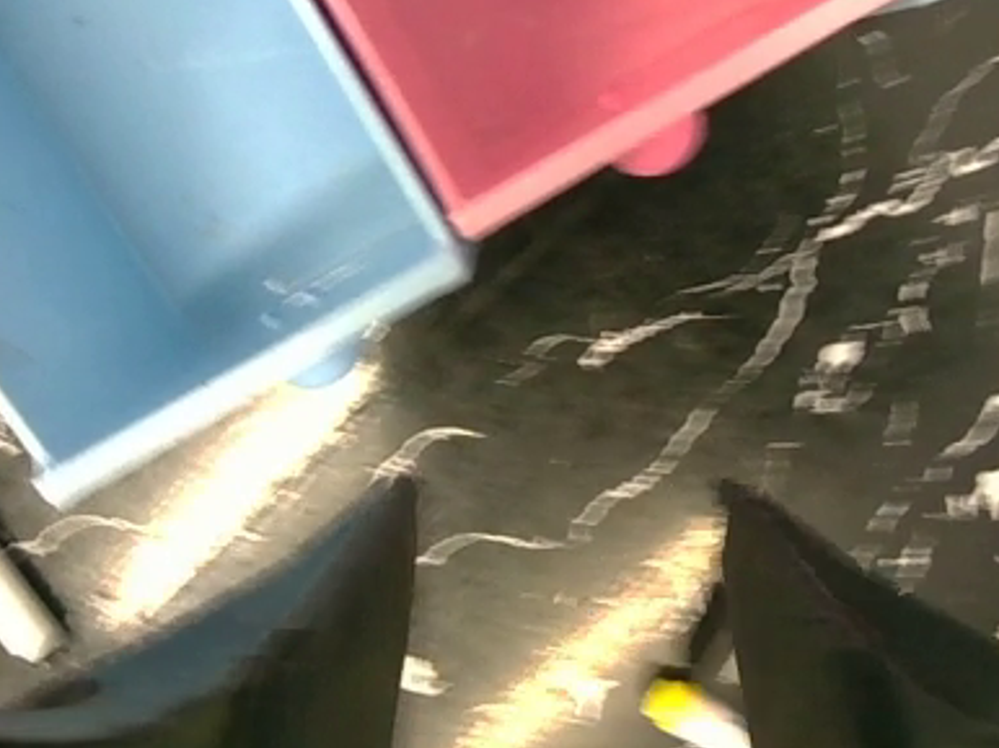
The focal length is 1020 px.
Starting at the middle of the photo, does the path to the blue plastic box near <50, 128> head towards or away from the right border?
away from
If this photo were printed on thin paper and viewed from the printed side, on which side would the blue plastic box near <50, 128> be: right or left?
left
